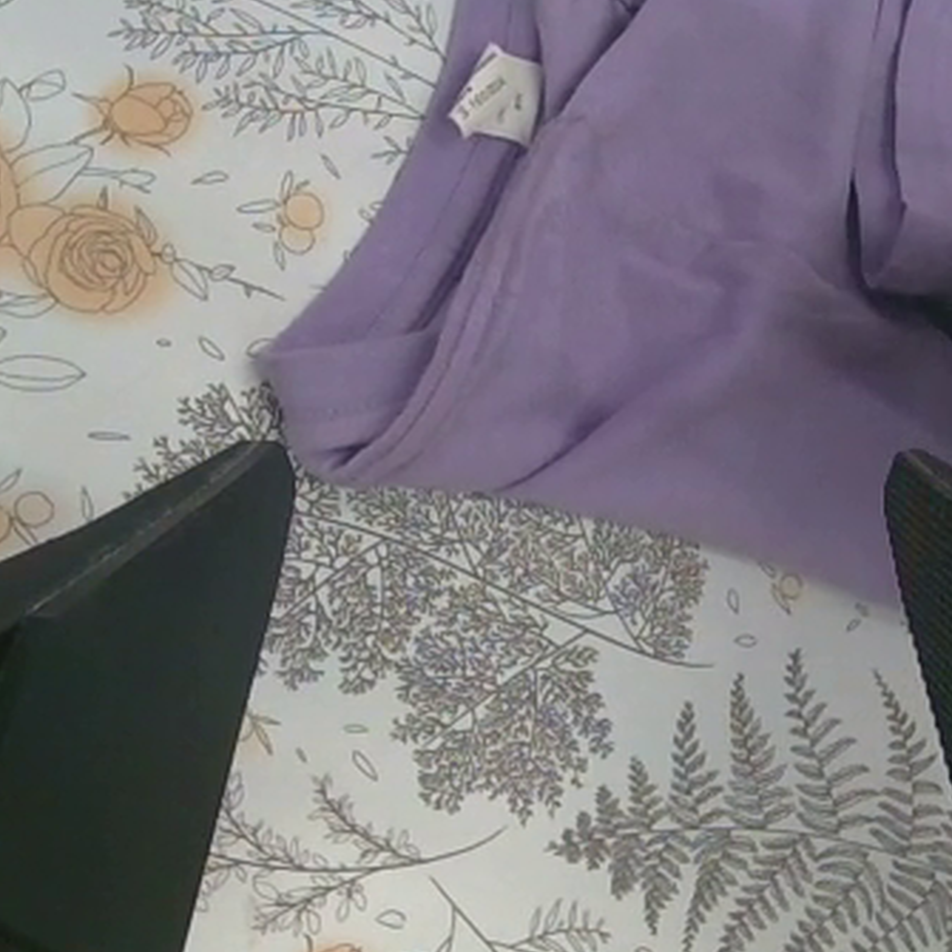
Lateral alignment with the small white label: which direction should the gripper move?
left
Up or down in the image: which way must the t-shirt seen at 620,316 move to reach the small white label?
up
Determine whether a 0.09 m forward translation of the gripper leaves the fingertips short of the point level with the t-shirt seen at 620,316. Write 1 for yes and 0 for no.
1
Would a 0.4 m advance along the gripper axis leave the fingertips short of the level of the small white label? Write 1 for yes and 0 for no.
0
